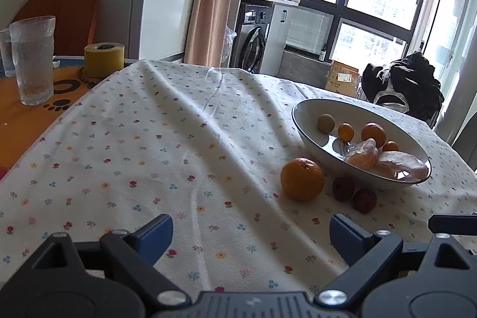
Compared to the large orange near column 301, row 176, which way vertically is the yellow tape roll in the image, down or up?
1. down
2. up
2
Which way along the image's horizontal axis does the large orange near column 301, row 176 need to go to meet the yellow tape roll? Pick left or right.
1. left
2. right
1
Determine if the white bowl near column 344, row 111 sits right or left of the yellow tape roll in the picture.
1. left
2. right
2
Do you think the large orange near column 301, row 176 is narrow enough for the gripper fingers if they open to 9 centimetres?
1. No
2. Yes
2
Okay, so there's the large orange near column 301, row 176. Is the yellow tape roll closer to the camera than that, or farther?
1. farther
2. closer
1
